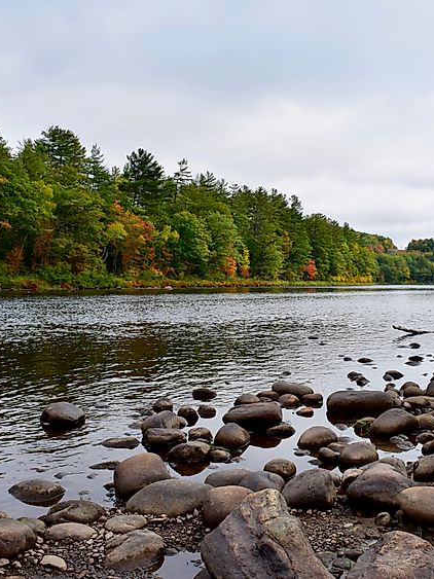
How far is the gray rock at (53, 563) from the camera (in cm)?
523.8
